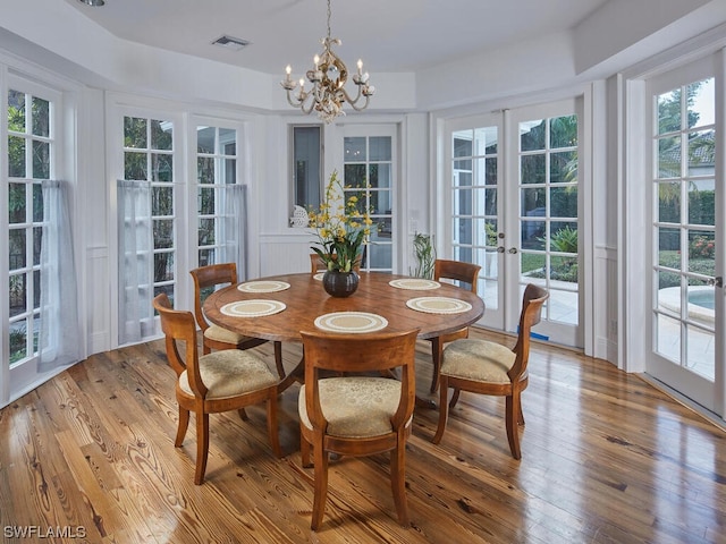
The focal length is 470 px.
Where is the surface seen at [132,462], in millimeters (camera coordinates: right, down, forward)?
(-1164, 963, 2391)

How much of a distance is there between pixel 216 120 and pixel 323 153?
3.90 ft

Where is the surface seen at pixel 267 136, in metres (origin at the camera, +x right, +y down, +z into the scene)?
(-1.07, -1.51, 5.29)

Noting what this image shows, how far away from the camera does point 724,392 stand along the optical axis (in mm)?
2803

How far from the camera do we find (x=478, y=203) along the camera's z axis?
4949mm

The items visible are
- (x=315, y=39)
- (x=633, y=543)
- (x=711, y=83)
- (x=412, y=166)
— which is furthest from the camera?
(x=412, y=166)

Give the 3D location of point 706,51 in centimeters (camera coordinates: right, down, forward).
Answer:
(209, -134, 289)

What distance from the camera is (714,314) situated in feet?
9.62

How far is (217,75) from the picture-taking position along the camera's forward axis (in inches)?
182

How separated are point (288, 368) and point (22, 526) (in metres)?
2.01

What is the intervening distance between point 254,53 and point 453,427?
3657 millimetres

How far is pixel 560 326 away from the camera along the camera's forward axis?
4410 mm

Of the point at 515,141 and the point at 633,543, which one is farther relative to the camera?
the point at 515,141

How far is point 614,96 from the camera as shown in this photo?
148 inches

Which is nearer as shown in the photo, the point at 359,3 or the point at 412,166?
the point at 359,3

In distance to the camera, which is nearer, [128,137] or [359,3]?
[359,3]

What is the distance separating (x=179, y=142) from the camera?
186 inches

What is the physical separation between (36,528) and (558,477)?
7.39 feet

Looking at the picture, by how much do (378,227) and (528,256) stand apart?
66.3 inches

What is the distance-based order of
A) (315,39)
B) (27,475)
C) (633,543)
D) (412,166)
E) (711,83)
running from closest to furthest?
(633,543) < (27,475) < (711,83) < (315,39) < (412,166)

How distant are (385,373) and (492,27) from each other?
2.84 m

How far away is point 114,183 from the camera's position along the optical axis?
424 centimetres

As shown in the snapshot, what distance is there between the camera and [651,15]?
2.88 meters
